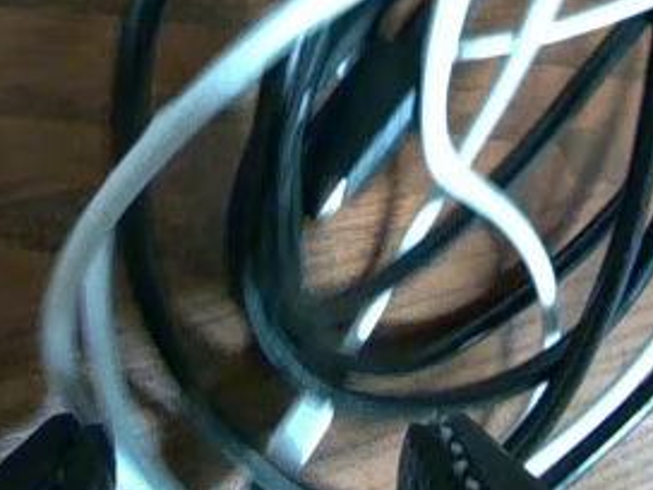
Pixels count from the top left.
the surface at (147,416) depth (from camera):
11 cm
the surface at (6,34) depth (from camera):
10 cm
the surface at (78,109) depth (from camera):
10 cm
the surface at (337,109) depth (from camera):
12 cm
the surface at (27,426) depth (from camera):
10 cm
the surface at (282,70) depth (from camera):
11 cm
